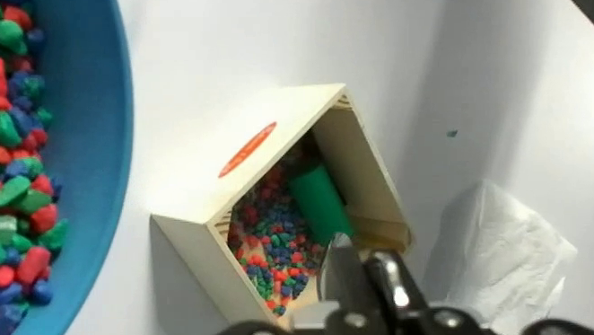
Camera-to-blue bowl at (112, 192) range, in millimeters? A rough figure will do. 174 mm
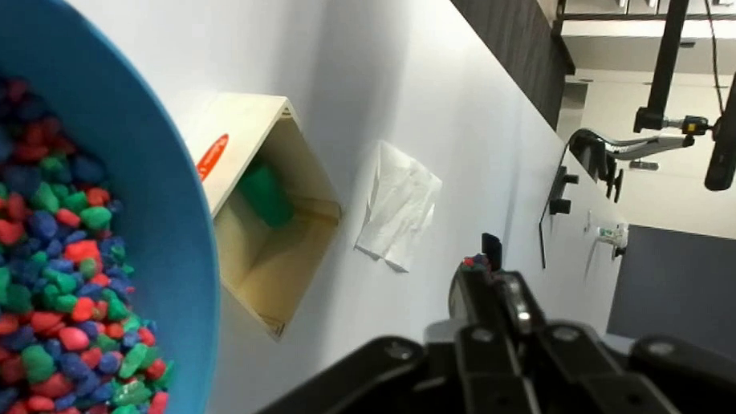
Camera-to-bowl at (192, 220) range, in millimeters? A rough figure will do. 179 mm
